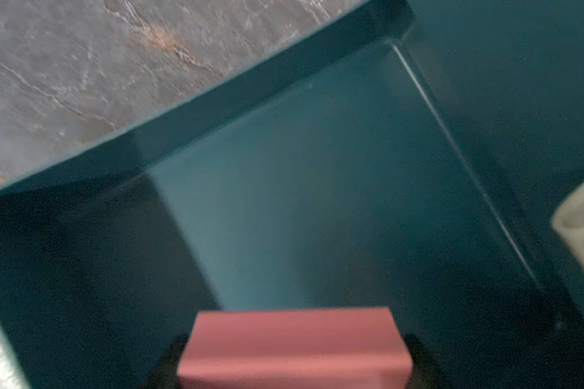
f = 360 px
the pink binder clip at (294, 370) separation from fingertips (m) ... 0.03
